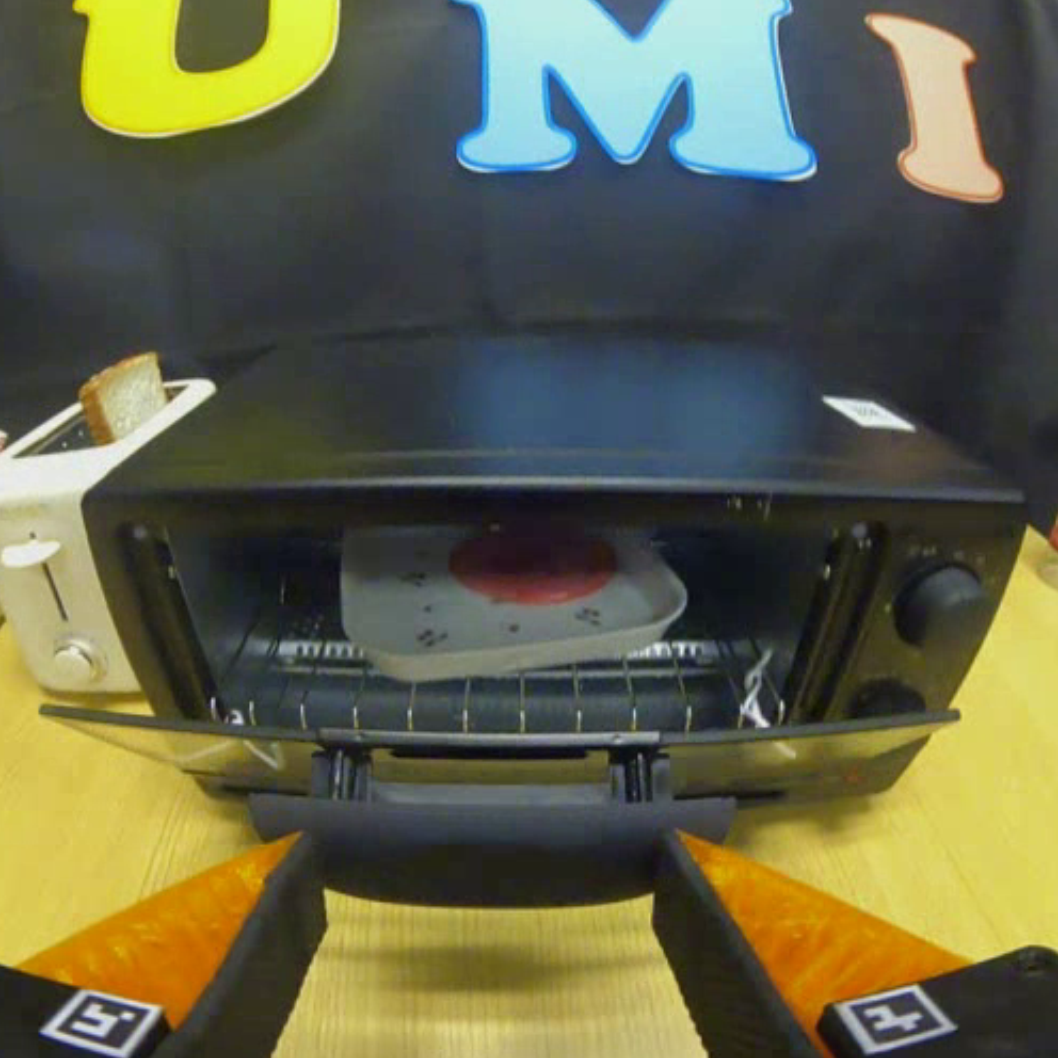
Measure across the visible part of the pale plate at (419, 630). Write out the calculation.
Physical size ≈ 15.8 cm
Edges: (342, 604), (685, 604)
Size in pixels = 685 − 342 = 343 px
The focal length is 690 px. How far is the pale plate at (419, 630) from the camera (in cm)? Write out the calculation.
Depth = focal length × physical size ÷ size in pixels = 690 × 15.8 ÷ 343 = 31.8 cm
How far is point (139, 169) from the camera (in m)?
0.488
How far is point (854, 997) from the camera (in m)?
0.067
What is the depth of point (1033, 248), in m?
0.541
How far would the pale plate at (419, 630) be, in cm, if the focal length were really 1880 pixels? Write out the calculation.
Depth = focal length × physical size ÷ size in pixels = 1880 × 15.8 ÷ 343 = 86.6 cm
